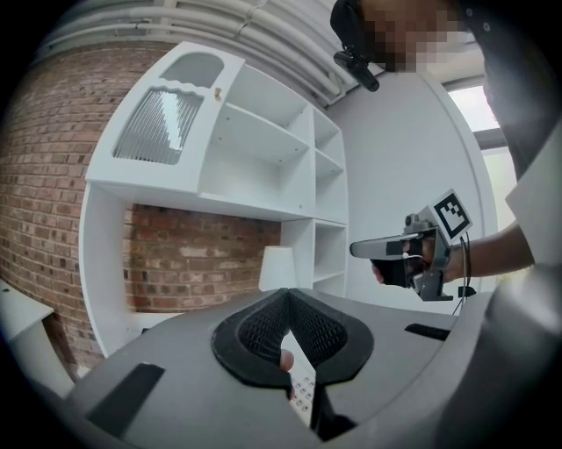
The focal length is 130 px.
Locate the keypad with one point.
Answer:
[305,393]

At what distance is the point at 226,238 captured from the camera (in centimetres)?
61.2

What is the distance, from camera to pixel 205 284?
21.13 inches

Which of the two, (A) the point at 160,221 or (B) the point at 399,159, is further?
(B) the point at 399,159

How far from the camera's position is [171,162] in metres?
0.239

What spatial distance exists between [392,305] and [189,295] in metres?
1.192

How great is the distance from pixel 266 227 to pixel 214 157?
44.3cm

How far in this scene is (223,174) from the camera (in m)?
0.550

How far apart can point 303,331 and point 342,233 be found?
0.696 m

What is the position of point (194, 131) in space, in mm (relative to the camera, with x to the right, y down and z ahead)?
(-228, -235, 263)

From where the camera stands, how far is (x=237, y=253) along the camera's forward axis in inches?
25.11

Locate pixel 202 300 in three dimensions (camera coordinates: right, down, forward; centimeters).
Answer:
(-38.2, 36.1, 51.7)

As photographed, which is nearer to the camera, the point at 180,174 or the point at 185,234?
the point at 180,174

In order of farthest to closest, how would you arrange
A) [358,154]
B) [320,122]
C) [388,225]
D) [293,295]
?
[358,154] > [388,225] > [320,122] > [293,295]

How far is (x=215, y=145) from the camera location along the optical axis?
0.523 m

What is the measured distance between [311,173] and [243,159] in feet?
1.117

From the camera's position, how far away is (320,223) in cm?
54.9

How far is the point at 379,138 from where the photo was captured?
0.820m
